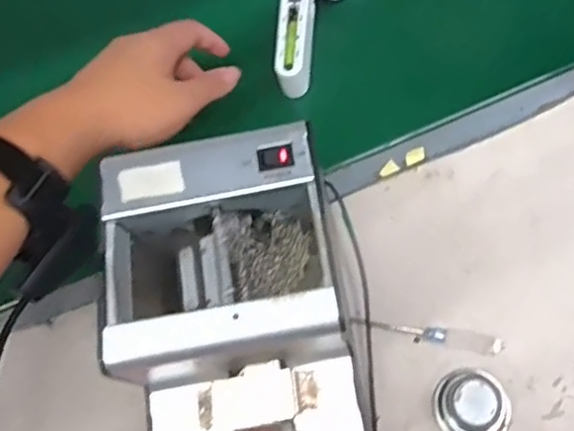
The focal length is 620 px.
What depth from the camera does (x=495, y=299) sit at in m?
0.46

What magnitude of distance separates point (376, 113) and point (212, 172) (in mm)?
286

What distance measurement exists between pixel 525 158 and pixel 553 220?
0.06 m

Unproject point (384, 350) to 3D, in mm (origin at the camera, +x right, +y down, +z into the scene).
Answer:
(72, 96, 452)

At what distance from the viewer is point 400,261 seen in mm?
478

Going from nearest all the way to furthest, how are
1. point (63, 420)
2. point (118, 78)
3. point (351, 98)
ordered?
point (118, 78), point (63, 420), point (351, 98)

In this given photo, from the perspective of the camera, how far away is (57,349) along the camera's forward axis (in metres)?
0.49

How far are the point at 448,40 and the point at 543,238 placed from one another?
26.0cm

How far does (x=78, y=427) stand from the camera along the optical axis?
0.48 m

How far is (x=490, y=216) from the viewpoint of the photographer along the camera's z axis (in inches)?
18.82

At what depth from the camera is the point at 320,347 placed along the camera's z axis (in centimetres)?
37.2

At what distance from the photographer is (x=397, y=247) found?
0.48 meters

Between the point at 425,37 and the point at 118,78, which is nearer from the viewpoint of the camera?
the point at 118,78

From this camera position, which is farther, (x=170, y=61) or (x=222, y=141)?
(x=170, y=61)

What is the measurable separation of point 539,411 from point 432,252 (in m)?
0.13

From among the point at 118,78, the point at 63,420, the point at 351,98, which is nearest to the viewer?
the point at 118,78

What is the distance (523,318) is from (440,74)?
27.7 cm

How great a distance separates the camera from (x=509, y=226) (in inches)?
18.63

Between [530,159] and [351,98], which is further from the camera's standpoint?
[351,98]

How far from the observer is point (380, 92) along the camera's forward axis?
602mm

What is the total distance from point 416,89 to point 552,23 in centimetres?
15.4

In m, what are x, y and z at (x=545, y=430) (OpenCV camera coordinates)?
(0.176, 0.144, 0.417)

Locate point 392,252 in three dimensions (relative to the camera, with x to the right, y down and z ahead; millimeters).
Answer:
(83, 28, 479)
